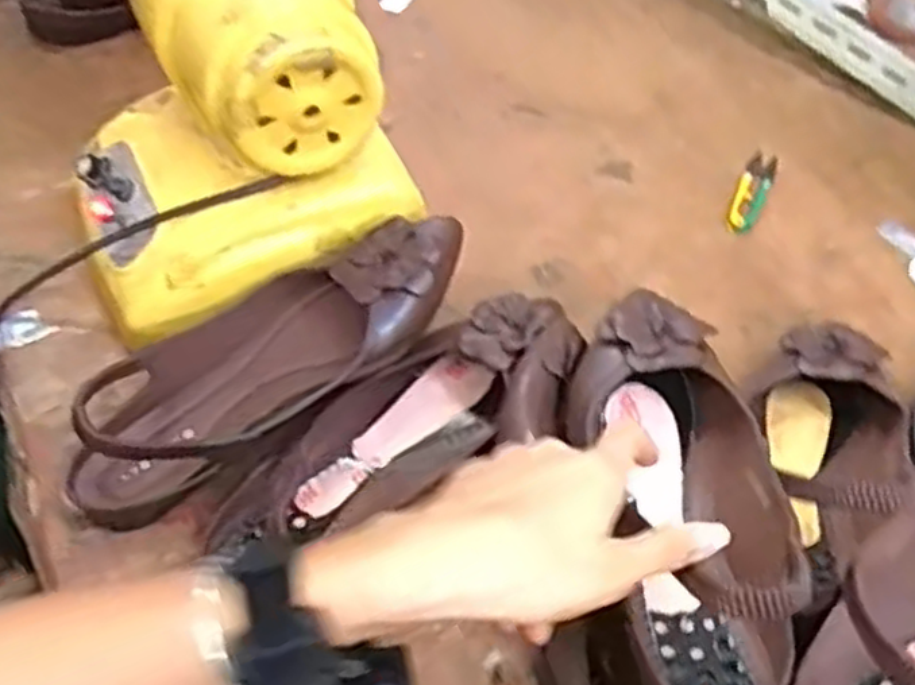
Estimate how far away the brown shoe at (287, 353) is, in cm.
55.4
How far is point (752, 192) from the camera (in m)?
0.74
